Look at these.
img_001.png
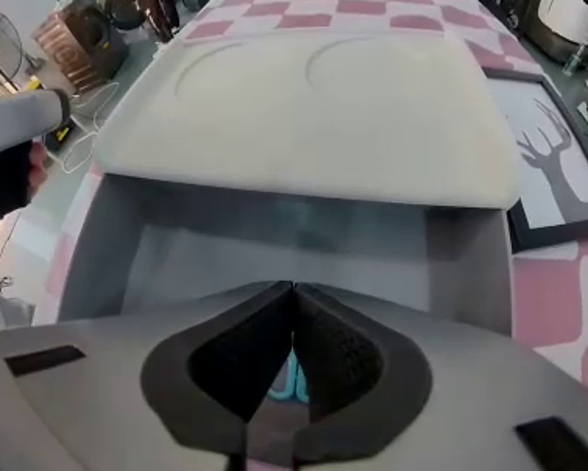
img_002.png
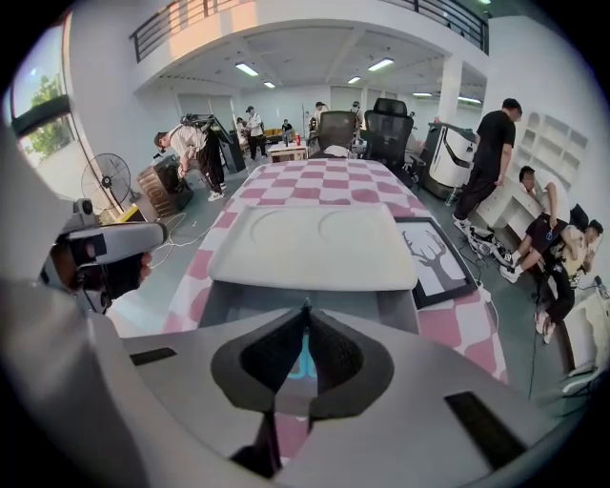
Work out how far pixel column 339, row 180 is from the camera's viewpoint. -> 1.5 feet
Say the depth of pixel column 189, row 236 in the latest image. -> 5.2 feet
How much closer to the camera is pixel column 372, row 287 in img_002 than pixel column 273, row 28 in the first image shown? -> 0.4 feet
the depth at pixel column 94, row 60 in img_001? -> 5.1 feet
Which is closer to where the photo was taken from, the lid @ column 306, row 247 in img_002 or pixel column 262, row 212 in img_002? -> the lid @ column 306, row 247 in img_002
